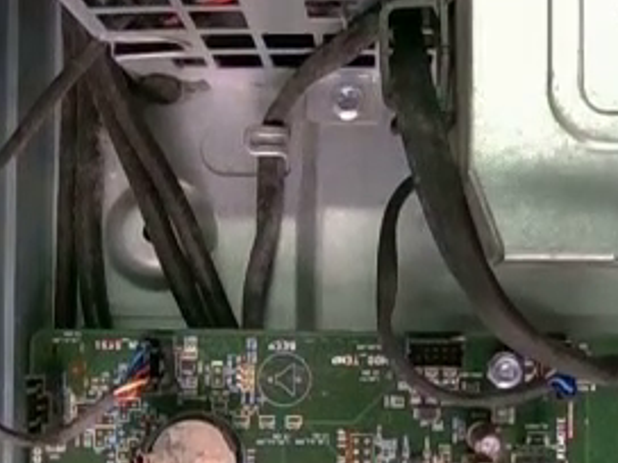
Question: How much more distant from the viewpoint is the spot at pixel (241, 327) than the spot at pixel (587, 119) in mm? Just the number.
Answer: 95

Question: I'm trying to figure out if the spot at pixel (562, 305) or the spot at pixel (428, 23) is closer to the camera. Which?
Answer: spot at pixel (428, 23)

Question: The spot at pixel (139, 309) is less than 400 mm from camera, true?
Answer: Yes.

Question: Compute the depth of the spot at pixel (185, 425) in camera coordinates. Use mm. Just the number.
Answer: 200

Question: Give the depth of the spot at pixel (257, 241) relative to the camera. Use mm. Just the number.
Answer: 224

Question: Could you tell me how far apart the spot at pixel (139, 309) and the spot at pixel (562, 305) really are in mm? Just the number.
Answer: 105

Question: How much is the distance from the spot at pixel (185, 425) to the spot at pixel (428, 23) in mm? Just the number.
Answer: 103

